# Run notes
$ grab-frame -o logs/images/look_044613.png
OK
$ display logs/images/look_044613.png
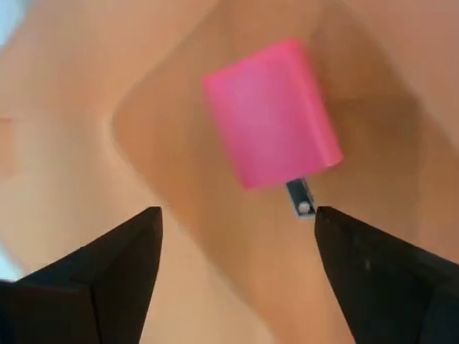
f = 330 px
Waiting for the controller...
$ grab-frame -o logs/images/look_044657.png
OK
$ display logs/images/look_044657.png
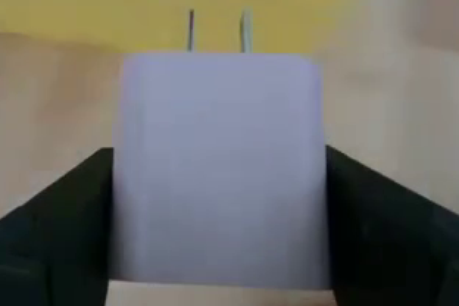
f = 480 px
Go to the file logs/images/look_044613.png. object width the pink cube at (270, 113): 0.032 m
